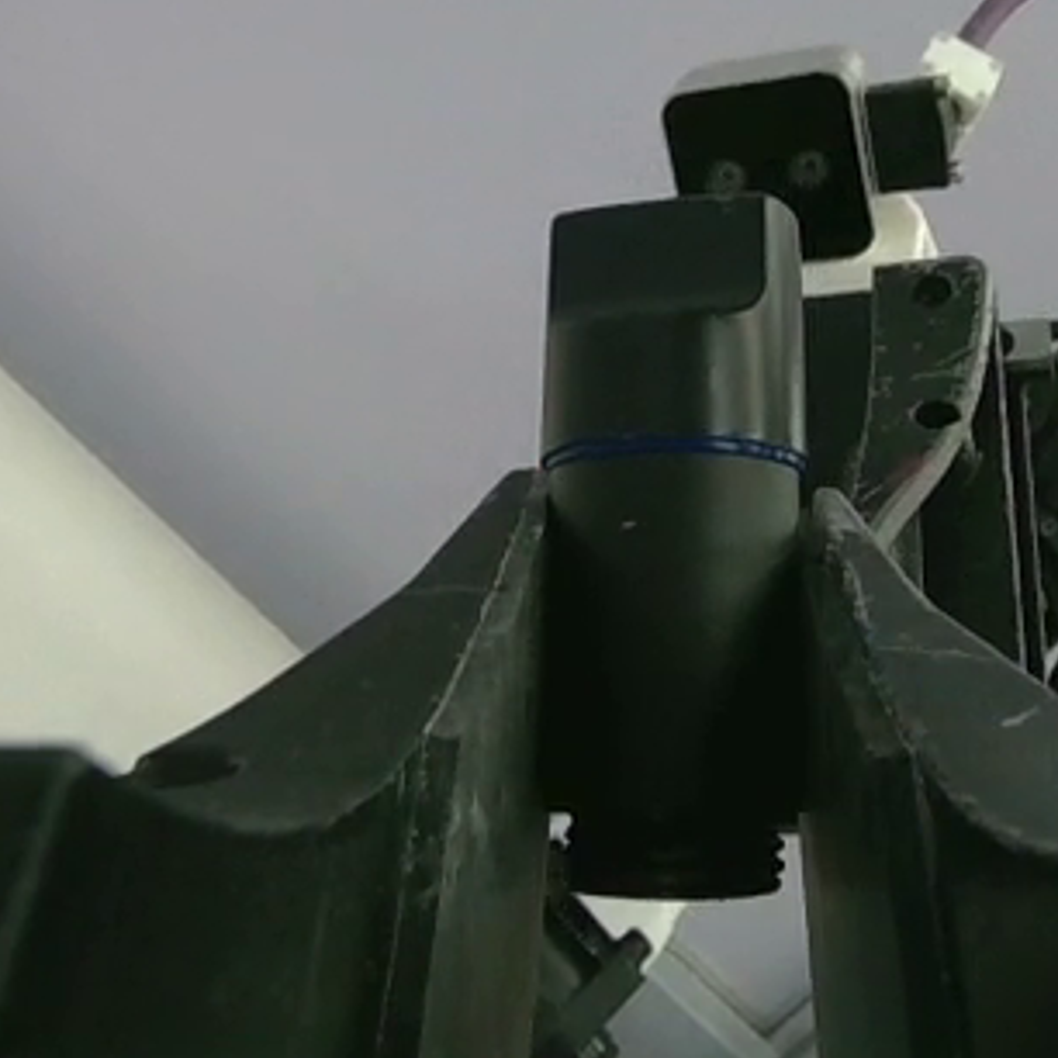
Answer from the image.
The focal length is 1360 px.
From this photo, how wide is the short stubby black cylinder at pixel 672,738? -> Looks like 2.2 centimetres.
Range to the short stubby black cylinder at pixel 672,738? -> Roughly 11.6 centimetres from the viewpoint.
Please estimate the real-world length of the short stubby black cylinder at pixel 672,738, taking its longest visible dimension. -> Around 6.4 centimetres, longest side.
